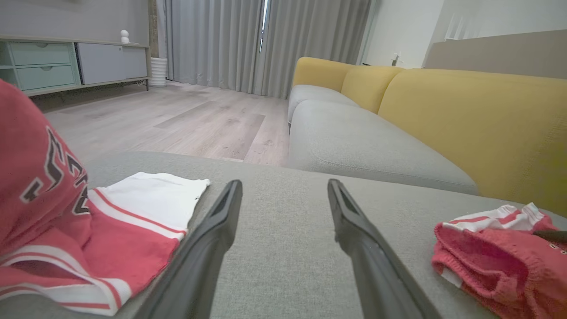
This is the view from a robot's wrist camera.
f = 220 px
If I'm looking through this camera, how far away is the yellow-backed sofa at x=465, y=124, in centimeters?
79.5

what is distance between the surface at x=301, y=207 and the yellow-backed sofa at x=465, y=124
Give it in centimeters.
84.9

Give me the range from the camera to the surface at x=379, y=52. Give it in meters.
2.456

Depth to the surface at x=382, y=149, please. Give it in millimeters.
711

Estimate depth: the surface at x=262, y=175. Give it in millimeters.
392

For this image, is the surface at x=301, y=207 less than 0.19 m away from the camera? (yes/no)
No.

